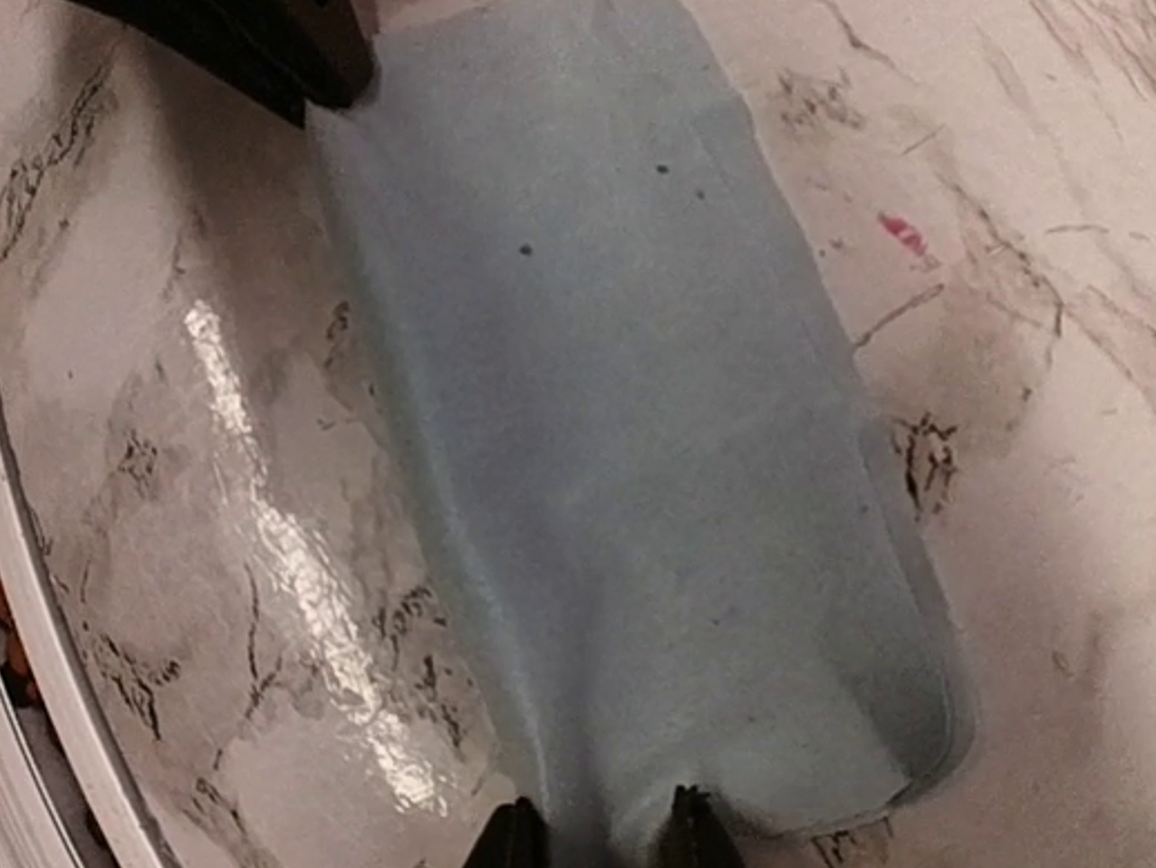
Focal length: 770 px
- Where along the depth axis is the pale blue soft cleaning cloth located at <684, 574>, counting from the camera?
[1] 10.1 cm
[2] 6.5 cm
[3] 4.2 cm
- [1] 10.1 cm
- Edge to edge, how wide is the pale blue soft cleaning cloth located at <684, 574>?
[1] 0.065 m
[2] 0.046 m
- [1] 0.065 m
